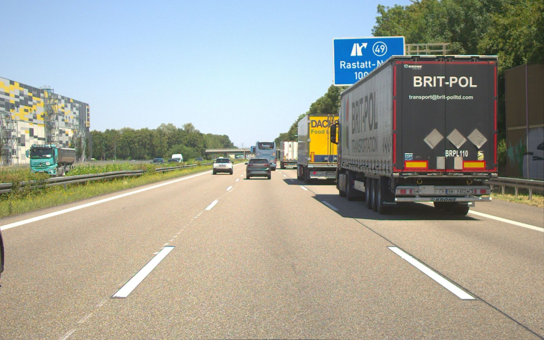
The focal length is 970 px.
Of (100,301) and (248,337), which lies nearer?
(248,337)

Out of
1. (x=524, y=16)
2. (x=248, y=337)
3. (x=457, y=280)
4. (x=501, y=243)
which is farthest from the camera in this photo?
(x=524, y=16)

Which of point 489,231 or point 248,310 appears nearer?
point 248,310

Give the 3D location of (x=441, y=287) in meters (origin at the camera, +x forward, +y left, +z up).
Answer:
(11.66, -2.03, -1.40)

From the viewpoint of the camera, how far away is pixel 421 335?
8.46 metres

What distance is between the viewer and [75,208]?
28.0 m

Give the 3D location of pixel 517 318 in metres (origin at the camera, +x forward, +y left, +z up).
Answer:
(9.31, -2.35, -1.41)

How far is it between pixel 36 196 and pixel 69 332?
2483 cm

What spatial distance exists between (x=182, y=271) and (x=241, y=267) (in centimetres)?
99

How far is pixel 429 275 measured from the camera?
12890mm

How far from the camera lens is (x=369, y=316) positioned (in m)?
9.44

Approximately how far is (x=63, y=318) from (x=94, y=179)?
117 ft

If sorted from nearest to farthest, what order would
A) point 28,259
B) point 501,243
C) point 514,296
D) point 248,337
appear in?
point 248,337 < point 514,296 < point 28,259 < point 501,243

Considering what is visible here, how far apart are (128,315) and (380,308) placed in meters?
2.54

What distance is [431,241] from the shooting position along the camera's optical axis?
706 inches

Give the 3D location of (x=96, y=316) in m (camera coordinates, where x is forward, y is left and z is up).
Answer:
(9.34, 1.69, -1.40)

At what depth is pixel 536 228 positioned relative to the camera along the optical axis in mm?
21279

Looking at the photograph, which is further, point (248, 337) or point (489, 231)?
point (489, 231)

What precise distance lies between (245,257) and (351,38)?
43.6 m

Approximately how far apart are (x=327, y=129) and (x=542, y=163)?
12.6m

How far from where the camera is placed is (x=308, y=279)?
1237 centimetres

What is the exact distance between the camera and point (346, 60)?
5736cm

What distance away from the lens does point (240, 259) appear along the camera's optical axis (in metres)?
14.7
